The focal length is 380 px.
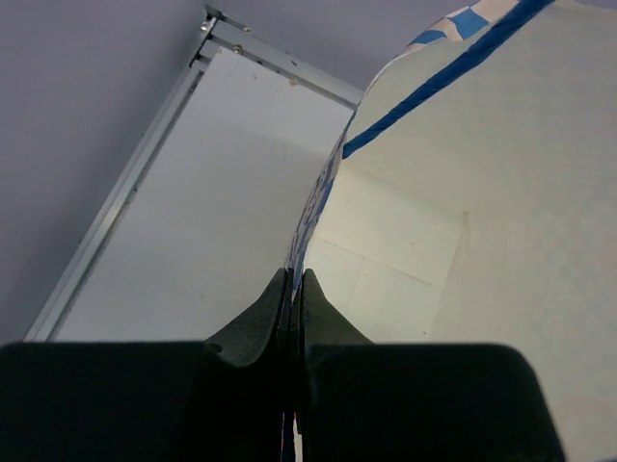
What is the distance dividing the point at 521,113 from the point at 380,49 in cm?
20.7

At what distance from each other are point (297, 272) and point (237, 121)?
12.35 inches

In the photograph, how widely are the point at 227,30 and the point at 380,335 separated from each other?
38.4 centimetres

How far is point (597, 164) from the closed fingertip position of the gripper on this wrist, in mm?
209

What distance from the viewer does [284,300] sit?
0.11m

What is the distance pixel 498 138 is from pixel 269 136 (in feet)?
0.79

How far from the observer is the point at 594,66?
0.19 metres

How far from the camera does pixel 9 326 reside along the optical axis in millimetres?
334

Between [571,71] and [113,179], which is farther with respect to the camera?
[113,179]

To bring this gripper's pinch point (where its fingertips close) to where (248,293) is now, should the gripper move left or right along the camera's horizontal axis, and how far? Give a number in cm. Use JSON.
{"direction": "left", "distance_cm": 5.9}

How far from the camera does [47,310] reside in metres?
0.35

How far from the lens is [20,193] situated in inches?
11.21

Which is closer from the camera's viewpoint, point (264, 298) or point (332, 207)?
point (264, 298)

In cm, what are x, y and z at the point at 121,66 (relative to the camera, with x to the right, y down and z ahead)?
(-17.3, -15.1, 33.5)

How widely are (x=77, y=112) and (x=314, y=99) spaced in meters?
0.23

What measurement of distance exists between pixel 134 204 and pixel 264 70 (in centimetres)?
20.4

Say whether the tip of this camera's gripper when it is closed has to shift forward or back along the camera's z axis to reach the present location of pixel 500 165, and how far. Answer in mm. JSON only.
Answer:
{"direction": "forward", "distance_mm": 125}

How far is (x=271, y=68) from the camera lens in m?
0.43

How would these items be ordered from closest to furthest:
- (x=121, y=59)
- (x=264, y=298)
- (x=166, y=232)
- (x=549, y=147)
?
(x=264, y=298) < (x=549, y=147) < (x=121, y=59) < (x=166, y=232)

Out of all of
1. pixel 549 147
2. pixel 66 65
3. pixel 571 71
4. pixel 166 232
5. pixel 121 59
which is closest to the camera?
pixel 571 71

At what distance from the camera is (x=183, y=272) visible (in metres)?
0.37

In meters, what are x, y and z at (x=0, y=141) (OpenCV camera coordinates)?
(-0.208, -0.062, 0.246)

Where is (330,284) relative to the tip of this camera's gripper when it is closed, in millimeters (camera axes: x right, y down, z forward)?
(23, 25, 222)

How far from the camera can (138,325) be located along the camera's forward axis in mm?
358

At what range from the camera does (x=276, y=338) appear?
0.273ft

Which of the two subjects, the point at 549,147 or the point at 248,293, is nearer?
the point at 549,147

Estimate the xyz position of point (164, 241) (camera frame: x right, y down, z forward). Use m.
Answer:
(-0.150, 0.007, 0.375)
